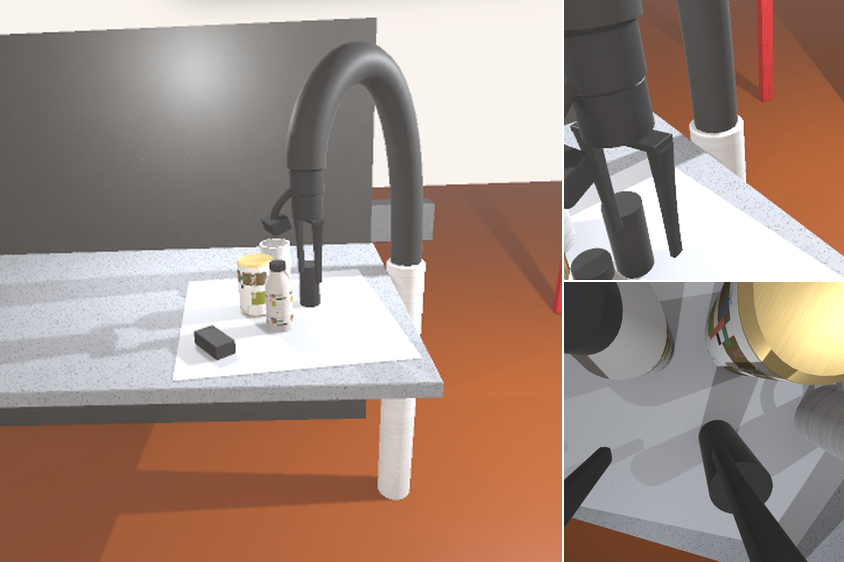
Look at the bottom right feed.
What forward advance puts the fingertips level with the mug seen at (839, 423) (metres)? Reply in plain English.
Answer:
The mug seen at (839, 423) is 0.023 m ahead.
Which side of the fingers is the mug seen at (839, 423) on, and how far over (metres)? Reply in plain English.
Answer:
It's 0.140 m right.
